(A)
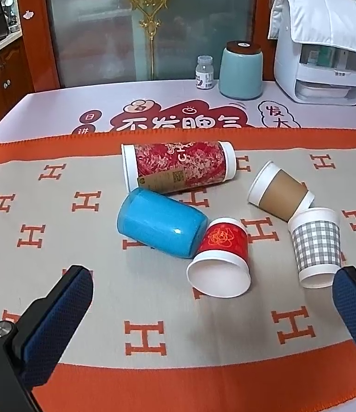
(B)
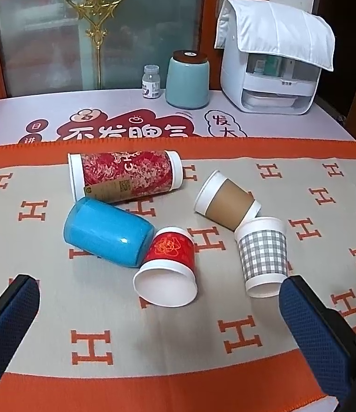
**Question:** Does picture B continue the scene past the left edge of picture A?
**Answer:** No.

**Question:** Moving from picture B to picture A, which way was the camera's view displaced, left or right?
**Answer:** Left.

